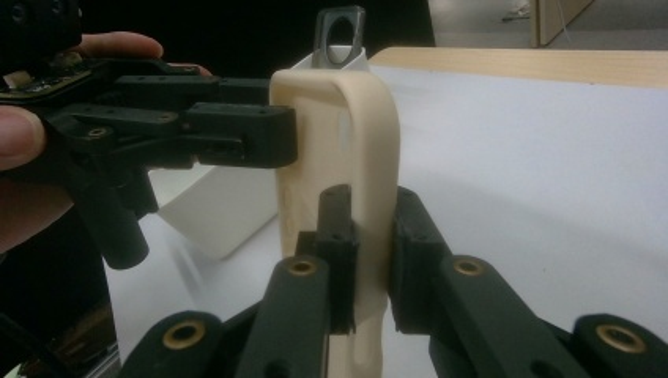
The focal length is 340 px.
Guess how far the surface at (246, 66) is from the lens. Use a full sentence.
The estimated depth of the surface at (246, 66) from the camera is 101.5 centimetres.
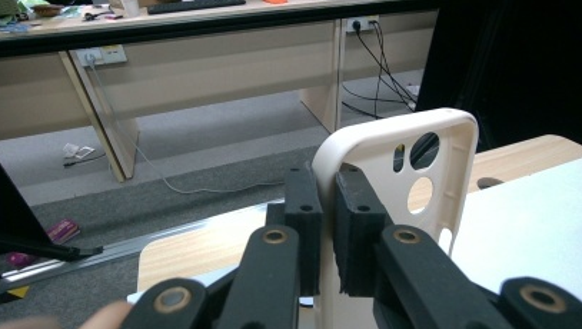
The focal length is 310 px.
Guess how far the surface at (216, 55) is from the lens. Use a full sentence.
The estimated depth of the surface at (216, 55) from the camera is 146.9 centimetres.
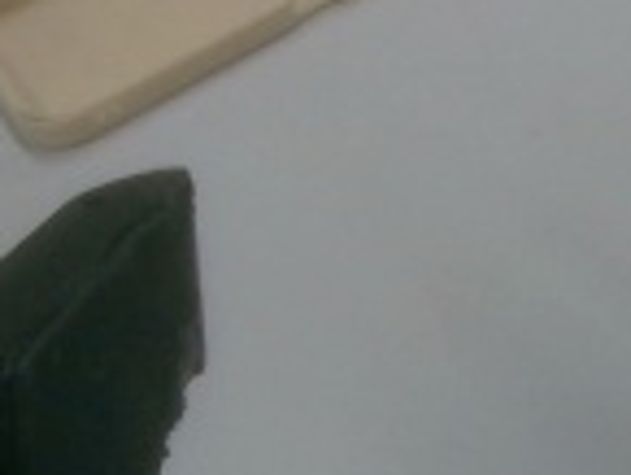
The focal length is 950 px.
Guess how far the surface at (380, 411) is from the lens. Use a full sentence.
The estimated depth of the surface at (380, 411) from the camera is 22.5 centimetres.
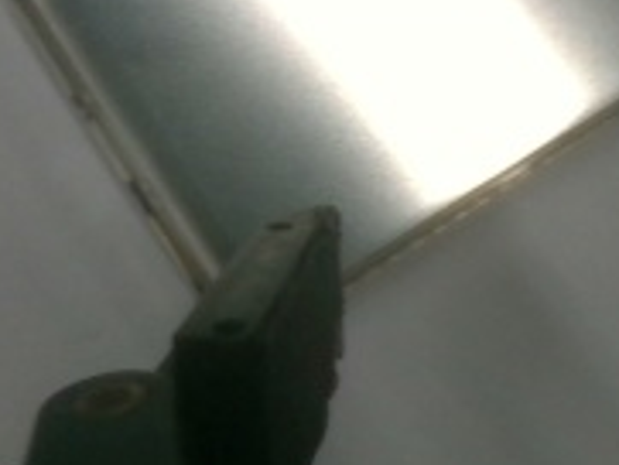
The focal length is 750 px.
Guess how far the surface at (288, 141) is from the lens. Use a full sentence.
The estimated depth of the surface at (288, 141) from the camera is 14.2 centimetres.
